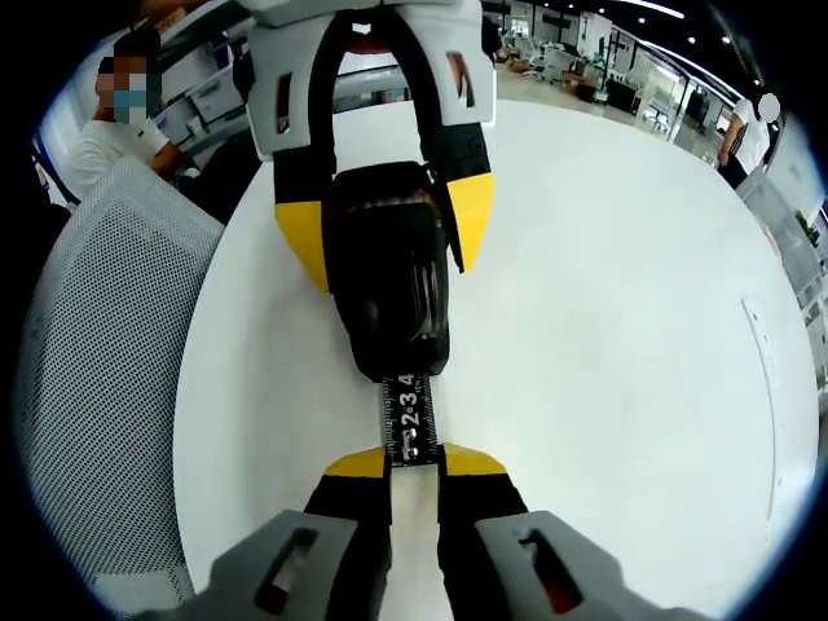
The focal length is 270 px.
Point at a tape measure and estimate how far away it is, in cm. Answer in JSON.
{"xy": [409, 427], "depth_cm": 11.3}
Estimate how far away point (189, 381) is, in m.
0.148
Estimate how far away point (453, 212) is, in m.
0.108
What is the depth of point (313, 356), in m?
0.153
